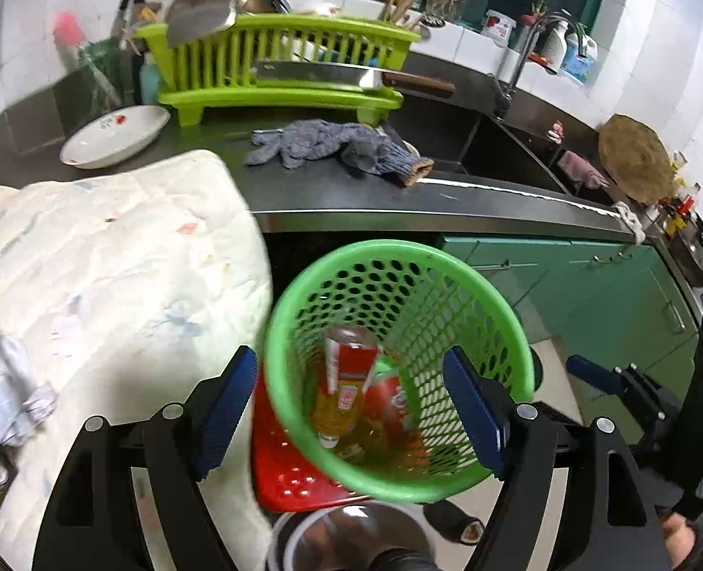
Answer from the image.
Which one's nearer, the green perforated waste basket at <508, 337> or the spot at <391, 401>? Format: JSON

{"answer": "green perforated waste basket"}

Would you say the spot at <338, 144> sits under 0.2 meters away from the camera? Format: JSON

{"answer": false}

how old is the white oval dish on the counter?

Can't tell its age from a photo.

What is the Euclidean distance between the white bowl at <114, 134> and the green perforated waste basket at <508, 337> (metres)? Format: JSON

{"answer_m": 0.639}

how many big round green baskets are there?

just one

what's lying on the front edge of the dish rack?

a large knife with a brown handle

